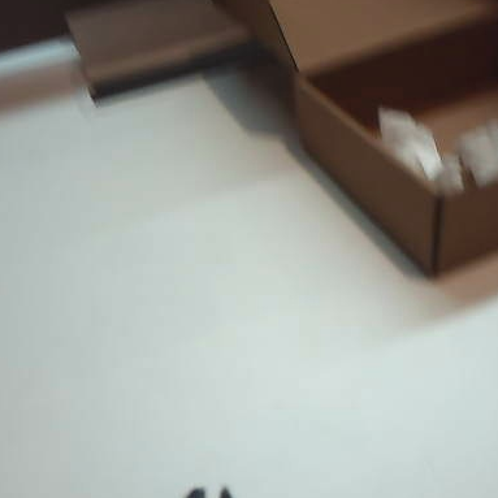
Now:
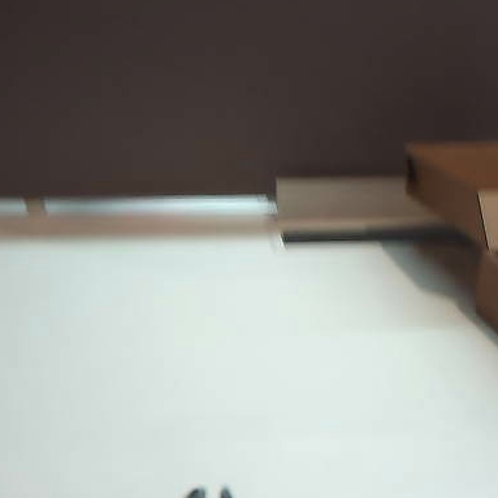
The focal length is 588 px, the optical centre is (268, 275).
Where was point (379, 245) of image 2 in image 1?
[200, 78]
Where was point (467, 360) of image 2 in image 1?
[291, 214]
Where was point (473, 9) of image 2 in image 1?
out of view
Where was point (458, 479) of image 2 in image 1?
[274, 367]
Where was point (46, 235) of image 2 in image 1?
out of view
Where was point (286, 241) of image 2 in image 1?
[98, 96]
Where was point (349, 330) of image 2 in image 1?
[166, 206]
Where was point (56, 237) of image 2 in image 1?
out of view
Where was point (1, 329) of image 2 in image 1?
out of view
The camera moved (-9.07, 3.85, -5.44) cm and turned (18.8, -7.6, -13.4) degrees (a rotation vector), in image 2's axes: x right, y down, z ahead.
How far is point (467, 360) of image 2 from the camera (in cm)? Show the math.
Same point in image 1: (291, 214)
Lens distortion: small
With the camera's turn undone = (291, 214) rotated by (-18.8, 7.6, 13.4) degrees = (362, 425)
Disparity in x = 362 − 467 = -105 px
Pixels from centre = 362 − 268 = 94 px
Depth = (focal length × move right − pixels from centre × move ahead) ÷ disparity = (588 × (-9.07) − 94 × (-5.44)) ÷ (-105) = (-5333.16 − (-511.36)) ÷ (-105) = -4821.8 ÷ (-105) = 45.9 cm
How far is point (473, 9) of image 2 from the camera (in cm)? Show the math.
Same point in image 1: out of view, so can't triangulate
Depth ≈ 70.1 cm
